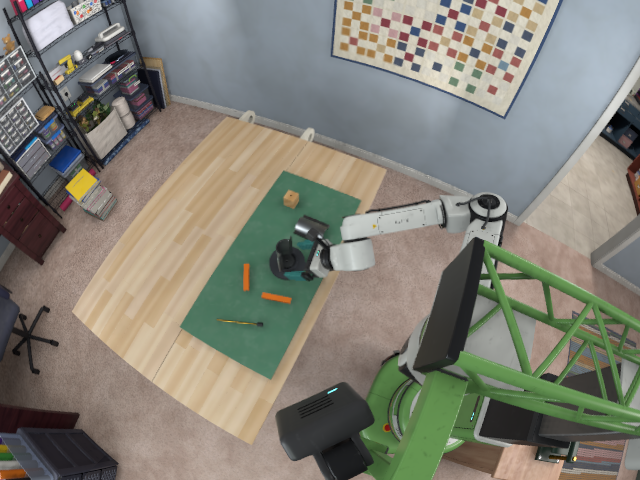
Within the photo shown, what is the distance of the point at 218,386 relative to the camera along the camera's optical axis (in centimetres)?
79.0

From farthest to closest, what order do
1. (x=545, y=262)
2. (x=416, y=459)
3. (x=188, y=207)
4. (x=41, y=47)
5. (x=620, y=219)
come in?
(x=620, y=219), (x=545, y=262), (x=41, y=47), (x=188, y=207), (x=416, y=459)

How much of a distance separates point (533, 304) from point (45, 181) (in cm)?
437.4

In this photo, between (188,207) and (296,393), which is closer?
(188,207)

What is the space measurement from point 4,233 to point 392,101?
118.87 inches

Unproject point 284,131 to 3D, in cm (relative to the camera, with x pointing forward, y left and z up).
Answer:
(260.6, 31.7, 96.8)

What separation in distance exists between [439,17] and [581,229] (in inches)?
95.86

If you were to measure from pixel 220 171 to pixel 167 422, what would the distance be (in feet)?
4.807

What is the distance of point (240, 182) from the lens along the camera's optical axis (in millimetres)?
1156

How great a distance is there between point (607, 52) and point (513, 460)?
6.770 feet

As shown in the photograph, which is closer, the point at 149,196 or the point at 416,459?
the point at 416,459

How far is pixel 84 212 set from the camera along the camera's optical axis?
2116 mm

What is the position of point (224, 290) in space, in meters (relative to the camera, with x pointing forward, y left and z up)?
(0.930, 0.302, -0.160)

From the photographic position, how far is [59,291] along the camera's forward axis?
1.757m

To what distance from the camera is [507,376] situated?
0.228 meters

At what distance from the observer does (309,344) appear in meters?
1.729

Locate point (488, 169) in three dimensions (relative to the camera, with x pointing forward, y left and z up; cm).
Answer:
(197.7, -123.8, 51.8)

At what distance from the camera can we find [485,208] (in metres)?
0.615

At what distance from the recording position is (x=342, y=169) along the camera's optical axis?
1207 mm

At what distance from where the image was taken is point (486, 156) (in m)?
1.900

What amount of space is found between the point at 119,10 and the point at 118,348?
310.4cm

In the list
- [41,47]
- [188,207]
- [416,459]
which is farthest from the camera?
[41,47]
